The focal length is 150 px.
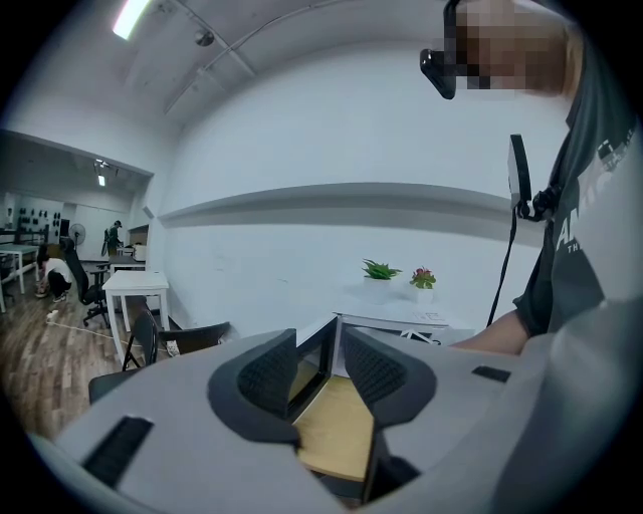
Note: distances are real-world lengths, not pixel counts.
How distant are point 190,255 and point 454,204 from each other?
2113 millimetres

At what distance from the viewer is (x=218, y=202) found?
96.2 cm

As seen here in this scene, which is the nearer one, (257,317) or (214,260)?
(257,317)

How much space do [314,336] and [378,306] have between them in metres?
0.30

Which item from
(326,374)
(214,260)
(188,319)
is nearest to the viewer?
(326,374)

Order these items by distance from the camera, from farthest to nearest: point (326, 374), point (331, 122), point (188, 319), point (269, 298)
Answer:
1. point (188, 319)
2. point (269, 298)
3. point (331, 122)
4. point (326, 374)

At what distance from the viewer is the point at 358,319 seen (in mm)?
428

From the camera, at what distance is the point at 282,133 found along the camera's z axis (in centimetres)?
73.9

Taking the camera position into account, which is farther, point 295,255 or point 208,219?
point 208,219

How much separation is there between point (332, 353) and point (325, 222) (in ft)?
2.02

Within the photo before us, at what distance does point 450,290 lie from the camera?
0.59 meters

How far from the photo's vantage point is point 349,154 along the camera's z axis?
60.6cm

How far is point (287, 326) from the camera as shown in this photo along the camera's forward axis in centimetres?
86.9

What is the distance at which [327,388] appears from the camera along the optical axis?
40.7 centimetres

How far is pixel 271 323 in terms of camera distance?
908 mm

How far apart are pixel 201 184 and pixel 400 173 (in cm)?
144.3

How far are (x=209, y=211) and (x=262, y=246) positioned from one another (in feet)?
2.48

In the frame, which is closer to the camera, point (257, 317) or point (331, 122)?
point (331, 122)

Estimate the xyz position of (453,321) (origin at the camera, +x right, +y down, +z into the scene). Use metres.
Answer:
(0.415, 0.207, 0.370)

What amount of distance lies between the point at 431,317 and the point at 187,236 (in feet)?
6.70

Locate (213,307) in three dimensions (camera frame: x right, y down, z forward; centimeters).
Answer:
(-94.2, 44.2, 111.0)

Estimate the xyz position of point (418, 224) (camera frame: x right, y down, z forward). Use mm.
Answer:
(456, -154, 644)

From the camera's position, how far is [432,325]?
360 millimetres
